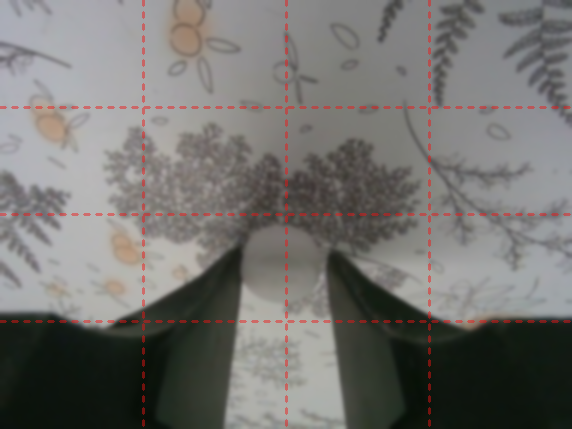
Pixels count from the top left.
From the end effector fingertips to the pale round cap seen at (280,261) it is 12 millimeters.
